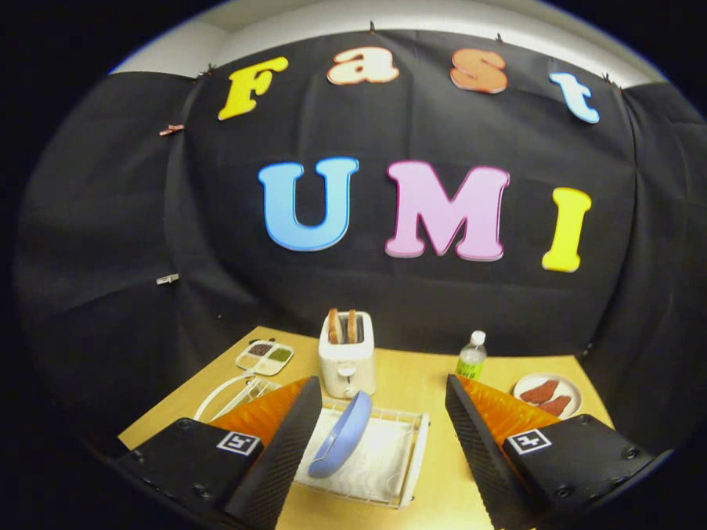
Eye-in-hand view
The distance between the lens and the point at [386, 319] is seventy-nine centimetres.
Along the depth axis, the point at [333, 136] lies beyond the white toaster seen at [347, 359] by sixteen centimetres.
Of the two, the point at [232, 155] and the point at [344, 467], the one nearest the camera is the point at [344, 467].
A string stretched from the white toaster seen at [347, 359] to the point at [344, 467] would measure twenty-six centimetres.
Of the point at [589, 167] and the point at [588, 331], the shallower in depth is the point at [589, 167].
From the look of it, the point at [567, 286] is sixty-three centimetres from the camera.
